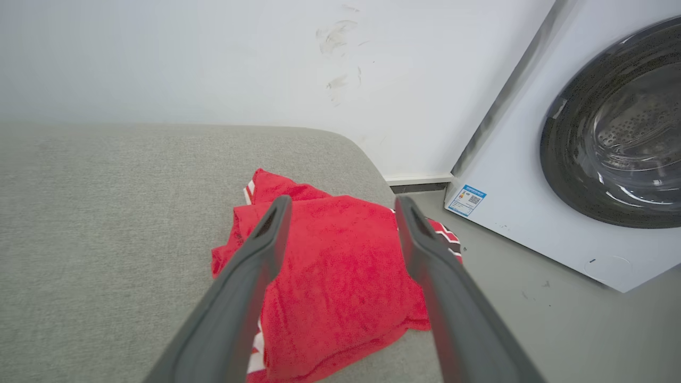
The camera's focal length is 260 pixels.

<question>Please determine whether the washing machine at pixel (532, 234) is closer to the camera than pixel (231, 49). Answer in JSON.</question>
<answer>{"value": false}</answer>
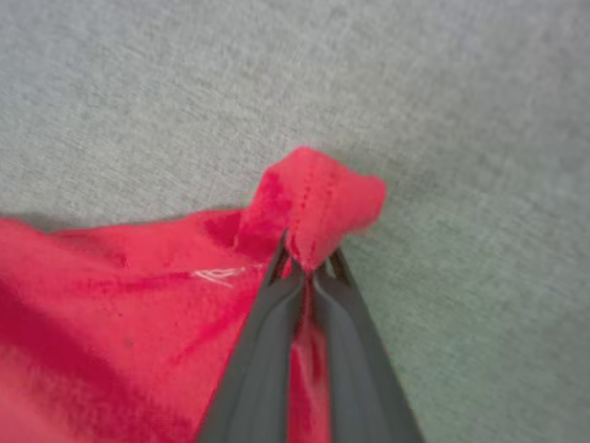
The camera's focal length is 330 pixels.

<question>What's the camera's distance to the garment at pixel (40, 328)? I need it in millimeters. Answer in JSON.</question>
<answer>{"value_mm": 128}</answer>
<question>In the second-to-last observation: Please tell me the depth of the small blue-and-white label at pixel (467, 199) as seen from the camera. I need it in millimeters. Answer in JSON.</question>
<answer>{"value_mm": 824}</answer>
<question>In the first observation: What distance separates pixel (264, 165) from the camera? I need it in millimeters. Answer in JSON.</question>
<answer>{"value_mm": 330}</answer>
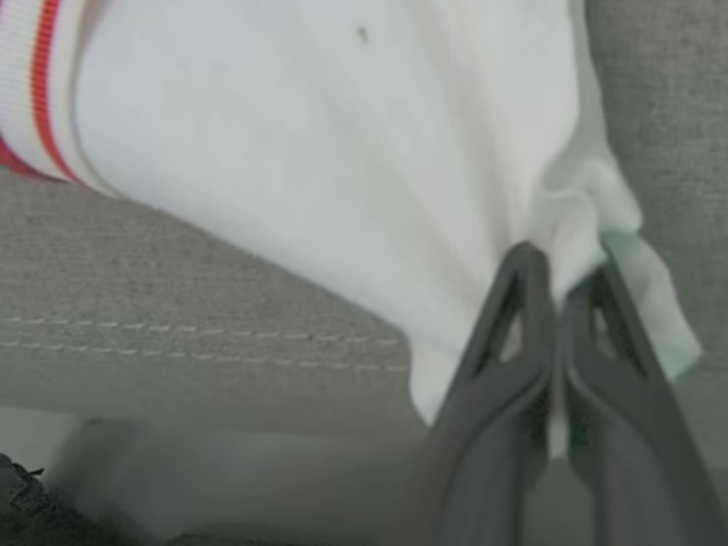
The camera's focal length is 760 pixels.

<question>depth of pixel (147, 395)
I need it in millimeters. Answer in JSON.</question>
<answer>{"value_mm": 181}</answer>
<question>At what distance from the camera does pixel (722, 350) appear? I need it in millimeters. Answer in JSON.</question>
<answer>{"value_mm": 118}</answer>
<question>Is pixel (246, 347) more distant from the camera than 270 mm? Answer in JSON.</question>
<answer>{"value": false}</answer>
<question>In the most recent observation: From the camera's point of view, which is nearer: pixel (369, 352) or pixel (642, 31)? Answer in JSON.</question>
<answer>{"value": "pixel (642, 31)"}</answer>
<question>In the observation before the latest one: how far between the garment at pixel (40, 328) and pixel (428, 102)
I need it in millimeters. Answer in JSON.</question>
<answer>{"value_mm": 163}</answer>
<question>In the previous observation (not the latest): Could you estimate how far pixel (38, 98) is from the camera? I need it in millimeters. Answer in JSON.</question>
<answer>{"value_mm": 121}</answer>
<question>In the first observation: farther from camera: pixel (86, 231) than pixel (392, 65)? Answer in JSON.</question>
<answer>{"value": false}</answer>
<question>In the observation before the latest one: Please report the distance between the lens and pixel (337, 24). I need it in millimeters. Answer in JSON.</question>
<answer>{"value_mm": 100}</answer>
